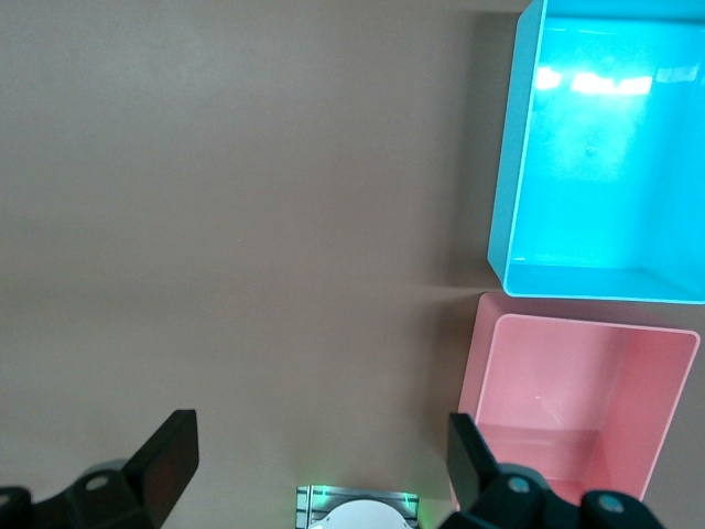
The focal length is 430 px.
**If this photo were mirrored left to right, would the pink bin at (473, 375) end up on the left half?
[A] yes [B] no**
[A] yes

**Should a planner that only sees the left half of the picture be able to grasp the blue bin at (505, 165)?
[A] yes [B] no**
[B] no

